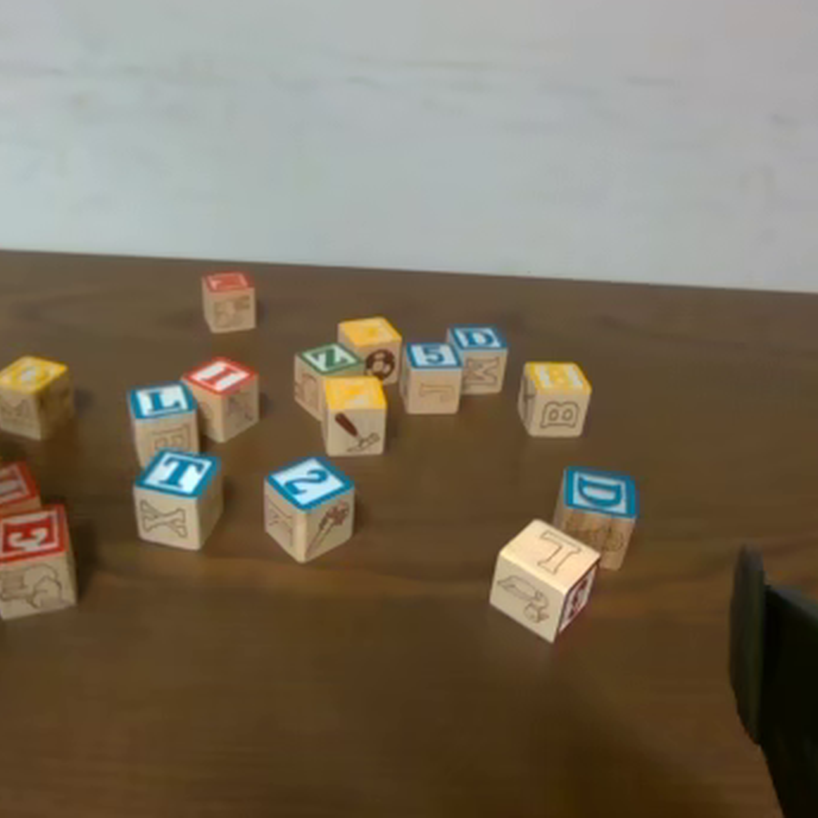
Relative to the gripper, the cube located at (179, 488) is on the left.
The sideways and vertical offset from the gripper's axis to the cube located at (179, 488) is 69 millimetres to the left and 106 millimetres down.
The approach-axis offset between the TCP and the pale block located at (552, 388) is 307 millimetres.
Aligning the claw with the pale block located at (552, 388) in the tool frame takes 114 millimetres to the right and 103 millimetres down.
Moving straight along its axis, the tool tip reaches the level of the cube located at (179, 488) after 211 millimetres.
